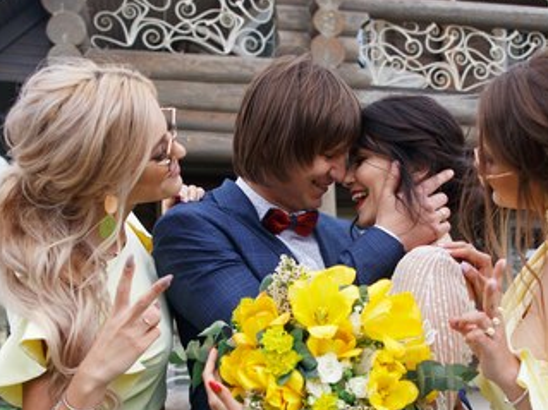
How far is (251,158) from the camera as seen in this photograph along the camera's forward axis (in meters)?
1.86

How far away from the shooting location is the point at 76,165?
68.7 inches

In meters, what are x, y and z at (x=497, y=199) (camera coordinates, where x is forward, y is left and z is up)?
(1.70, -0.49, 0.01)

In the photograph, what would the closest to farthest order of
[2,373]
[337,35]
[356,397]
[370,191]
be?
[356,397], [2,373], [370,191], [337,35]

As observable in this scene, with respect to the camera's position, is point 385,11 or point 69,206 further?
point 385,11

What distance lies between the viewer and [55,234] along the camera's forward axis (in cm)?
179

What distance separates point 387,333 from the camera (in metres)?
1.41

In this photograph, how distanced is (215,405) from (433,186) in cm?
76

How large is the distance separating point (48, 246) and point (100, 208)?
17cm

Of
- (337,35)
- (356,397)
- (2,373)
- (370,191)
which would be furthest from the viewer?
(337,35)

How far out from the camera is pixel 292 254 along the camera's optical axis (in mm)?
1947

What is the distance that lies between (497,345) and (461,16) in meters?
6.50

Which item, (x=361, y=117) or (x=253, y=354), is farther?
(x=361, y=117)

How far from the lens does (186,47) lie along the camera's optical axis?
10137mm

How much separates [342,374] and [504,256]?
62 cm

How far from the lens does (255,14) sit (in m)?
7.90

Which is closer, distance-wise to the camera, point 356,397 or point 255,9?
point 356,397

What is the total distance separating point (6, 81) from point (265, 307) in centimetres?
617

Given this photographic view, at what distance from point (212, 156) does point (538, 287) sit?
5630mm

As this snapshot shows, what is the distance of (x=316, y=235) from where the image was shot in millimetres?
2082

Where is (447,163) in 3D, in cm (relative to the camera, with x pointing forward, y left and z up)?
(195, -43, 10)

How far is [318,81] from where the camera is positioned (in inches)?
71.1

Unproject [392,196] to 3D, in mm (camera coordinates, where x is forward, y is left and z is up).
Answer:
(1897, -285, 20)
